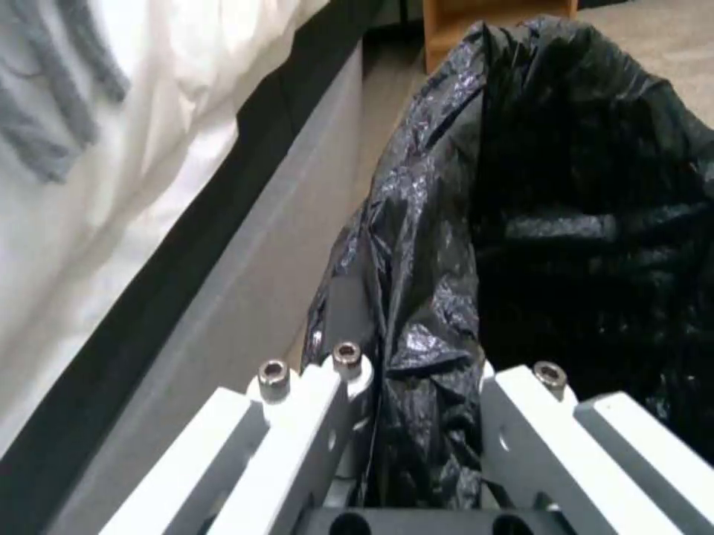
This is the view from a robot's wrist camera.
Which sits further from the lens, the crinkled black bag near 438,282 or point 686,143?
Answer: Point 686,143
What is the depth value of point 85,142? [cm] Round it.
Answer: 21 cm
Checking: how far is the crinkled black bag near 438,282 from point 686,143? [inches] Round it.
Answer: 5 in
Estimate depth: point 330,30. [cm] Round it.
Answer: 63 cm
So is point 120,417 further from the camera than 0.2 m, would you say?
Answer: Yes
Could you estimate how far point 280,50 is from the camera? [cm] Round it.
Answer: 43 cm
